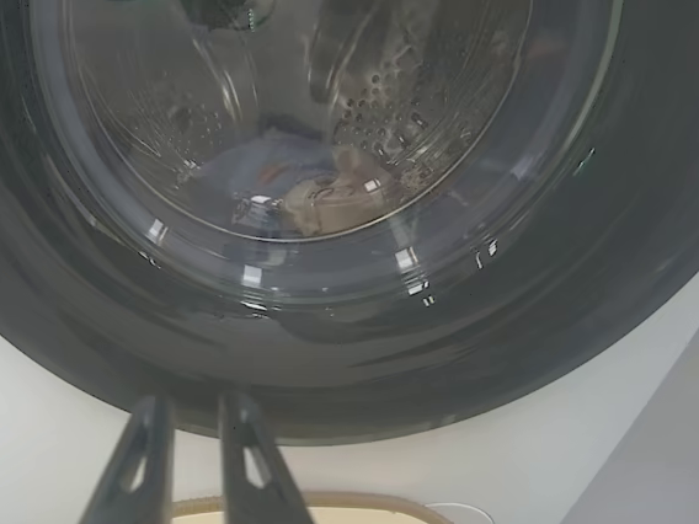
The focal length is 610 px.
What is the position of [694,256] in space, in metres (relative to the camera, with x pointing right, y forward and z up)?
(0.183, 0.371, 0.002)

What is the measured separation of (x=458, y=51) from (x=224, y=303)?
0.195 m

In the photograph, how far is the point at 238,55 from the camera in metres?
0.326

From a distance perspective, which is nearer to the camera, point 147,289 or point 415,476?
point 147,289

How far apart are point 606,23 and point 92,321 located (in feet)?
1.027

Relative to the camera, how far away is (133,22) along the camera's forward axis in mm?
302

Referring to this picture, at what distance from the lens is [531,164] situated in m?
0.375

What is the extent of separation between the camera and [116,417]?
41.0cm

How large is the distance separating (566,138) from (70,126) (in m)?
0.272

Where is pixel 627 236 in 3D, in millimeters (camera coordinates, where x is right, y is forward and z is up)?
(146, 363, 12)

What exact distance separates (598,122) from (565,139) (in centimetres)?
2.0

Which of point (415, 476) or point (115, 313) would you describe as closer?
point (115, 313)

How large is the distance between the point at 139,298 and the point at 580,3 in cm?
27.8

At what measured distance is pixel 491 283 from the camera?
0.378 meters

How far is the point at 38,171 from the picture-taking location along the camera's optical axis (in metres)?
0.307

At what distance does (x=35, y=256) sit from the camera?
0.316 meters

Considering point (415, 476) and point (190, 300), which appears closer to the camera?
point (190, 300)

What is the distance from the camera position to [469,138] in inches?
14.93

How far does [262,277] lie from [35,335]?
0.147m

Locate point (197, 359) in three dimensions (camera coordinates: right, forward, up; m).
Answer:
(-0.094, 0.364, -0.062)

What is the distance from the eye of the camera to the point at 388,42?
0.342 metres
